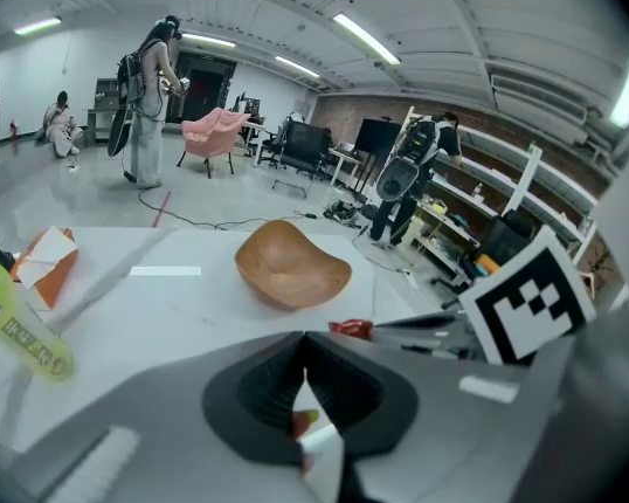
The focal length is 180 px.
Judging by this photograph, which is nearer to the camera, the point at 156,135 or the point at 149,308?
the point at 149,308

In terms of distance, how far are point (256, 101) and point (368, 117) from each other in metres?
2.808

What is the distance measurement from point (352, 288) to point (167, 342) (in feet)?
1.408

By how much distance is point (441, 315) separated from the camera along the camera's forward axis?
16.1 cm

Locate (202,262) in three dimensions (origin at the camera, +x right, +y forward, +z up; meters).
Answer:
(-0.246, 0.346, -0.026)

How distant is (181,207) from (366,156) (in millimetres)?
3830

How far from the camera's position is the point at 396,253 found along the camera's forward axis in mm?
2005

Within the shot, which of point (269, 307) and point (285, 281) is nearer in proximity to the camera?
point (269, 307)

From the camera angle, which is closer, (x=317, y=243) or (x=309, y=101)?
(x=317, y=243)

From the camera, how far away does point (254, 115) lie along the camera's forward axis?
7.696 ft

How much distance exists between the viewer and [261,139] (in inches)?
105.06

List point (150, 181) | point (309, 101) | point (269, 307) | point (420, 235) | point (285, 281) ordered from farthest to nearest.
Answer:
point (309, 101)
point (420, 235)
point (150, 181)
point (285, 281)
point (269, 307)

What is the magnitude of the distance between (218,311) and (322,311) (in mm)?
212

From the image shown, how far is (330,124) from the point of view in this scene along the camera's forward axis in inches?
182.24

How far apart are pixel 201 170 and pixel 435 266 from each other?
11.261ft

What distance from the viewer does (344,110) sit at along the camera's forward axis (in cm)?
417.7

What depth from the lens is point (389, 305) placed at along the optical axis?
47.6 cm

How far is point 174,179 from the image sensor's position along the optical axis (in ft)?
4.867

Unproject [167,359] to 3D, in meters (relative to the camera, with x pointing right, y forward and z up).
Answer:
(-0.207, 0.183, -0.159)

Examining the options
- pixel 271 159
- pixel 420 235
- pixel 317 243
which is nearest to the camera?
pixel 317 243

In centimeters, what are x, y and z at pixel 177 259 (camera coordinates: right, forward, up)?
(-29.9, 32.1, -1.9)

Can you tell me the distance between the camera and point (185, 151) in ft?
5.644

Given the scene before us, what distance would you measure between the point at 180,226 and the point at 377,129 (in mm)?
3812
